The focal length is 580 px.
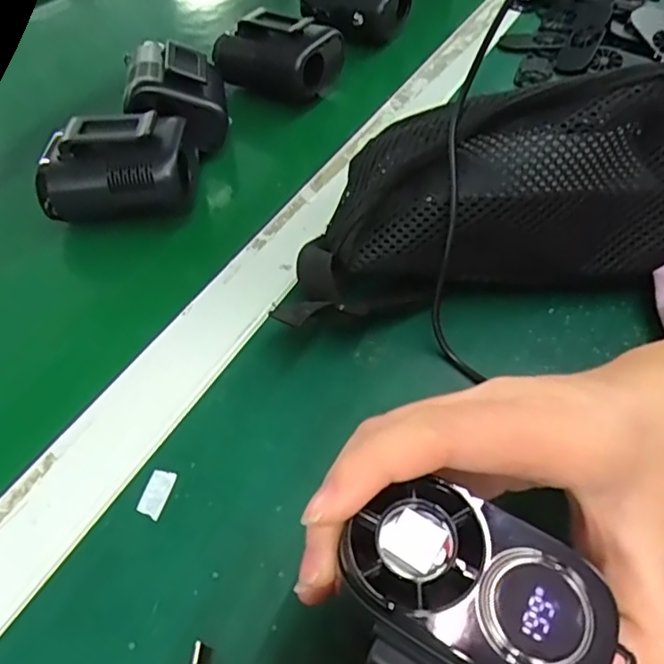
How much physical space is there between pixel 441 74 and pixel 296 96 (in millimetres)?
130

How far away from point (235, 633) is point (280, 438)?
3.10 inches

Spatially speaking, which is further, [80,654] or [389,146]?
[389,146]

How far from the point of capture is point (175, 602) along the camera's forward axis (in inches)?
8.37

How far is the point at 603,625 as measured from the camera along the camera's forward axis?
0.443 feet

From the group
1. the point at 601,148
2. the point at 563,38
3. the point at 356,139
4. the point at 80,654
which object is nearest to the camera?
the point at 80,654

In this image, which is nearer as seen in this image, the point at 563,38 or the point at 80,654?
the point at 80,654

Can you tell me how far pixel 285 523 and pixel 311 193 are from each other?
218 millimetres

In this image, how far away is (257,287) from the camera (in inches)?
12.39

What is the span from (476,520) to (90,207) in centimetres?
28.7

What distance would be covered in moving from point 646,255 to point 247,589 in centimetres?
24.5

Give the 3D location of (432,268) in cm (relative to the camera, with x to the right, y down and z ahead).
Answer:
(4.9, -3.1, 28.6)

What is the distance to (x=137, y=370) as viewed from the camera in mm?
275

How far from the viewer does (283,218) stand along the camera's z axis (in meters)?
0.356

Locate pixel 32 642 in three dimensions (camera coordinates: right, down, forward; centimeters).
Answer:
(-10.4, 10.7, 20.2)

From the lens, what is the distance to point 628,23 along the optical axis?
48.9cm

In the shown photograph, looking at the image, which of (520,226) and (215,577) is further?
(520,226)

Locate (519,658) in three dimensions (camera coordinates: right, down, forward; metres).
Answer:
(0.041, 0.072, 0.130)

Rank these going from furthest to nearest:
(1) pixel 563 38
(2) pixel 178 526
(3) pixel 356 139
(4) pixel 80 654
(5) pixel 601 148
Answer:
(1) pixel 563 38
(3) pixel 356 139
(5) pixel 601 148
(2) pixel 178 526
(4) pixel 80 654

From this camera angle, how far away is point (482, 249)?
28.8 cm

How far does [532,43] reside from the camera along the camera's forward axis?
50.7cm

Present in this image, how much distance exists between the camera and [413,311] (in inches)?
11.65

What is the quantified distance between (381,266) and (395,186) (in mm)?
38
